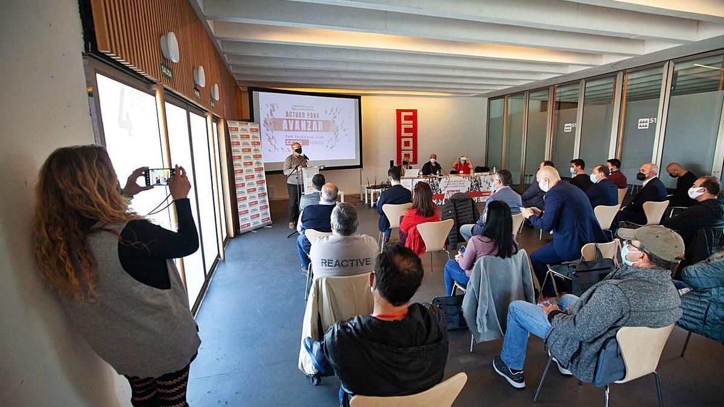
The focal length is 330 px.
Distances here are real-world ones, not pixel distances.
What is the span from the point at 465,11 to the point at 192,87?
3095 mm

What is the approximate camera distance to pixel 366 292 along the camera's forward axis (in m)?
2.05

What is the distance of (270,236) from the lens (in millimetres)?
5691

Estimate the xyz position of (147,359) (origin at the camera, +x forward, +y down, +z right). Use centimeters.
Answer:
(123, 58, -80)

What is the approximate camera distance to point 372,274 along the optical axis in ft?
5.19

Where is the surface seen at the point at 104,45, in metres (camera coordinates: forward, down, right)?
(1.61, -0.78, -1.26)

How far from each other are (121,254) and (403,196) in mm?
3811

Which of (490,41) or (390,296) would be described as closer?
(390,296)

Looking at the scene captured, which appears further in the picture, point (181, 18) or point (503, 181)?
point (503, 181)

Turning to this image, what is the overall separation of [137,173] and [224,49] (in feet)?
14.1

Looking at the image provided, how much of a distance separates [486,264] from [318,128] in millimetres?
6659

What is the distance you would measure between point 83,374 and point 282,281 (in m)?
2.57

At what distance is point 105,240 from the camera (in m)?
1.10

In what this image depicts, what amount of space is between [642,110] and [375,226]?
19.6 ft

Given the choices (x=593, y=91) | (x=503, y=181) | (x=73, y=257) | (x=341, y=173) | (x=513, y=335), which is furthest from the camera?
(x=341, y=173)

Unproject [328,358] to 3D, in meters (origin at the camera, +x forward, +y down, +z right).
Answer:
(1.34, 0.63, -0.14)

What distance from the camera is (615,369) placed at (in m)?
1.71

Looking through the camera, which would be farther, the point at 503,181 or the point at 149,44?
the point at 503,181

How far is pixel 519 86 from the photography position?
8.84 metres

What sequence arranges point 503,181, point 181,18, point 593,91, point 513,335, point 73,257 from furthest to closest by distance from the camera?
point 593,91, point 503,181, point 181,18, point 513,335, point 73,257

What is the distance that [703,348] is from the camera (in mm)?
2559

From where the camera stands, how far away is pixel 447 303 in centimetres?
272

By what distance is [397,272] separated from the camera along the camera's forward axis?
1331 mm
